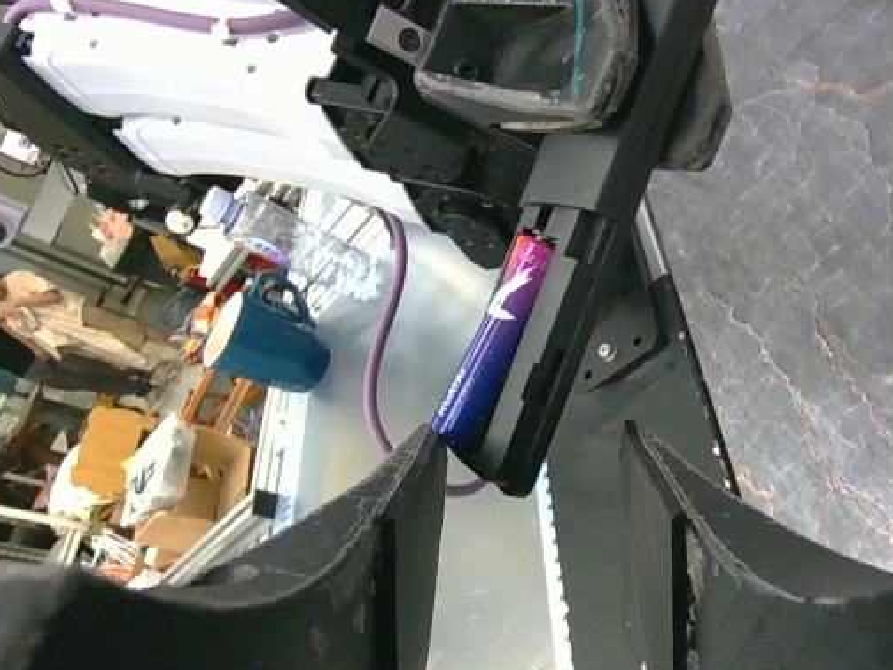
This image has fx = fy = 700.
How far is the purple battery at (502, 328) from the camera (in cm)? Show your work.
Actual span ≈ 4.4 cm
Edges: (450, 442), (543, 239)
Span in the image = sqrt((543 - 450)^2 + (442 - 239)^2) = 223 px
Depth = focal length * actual span / span in the image = 700 * 4.4 / 223 = 13.8 cm
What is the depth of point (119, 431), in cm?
313.7
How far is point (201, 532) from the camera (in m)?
2.508
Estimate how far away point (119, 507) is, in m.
3.046
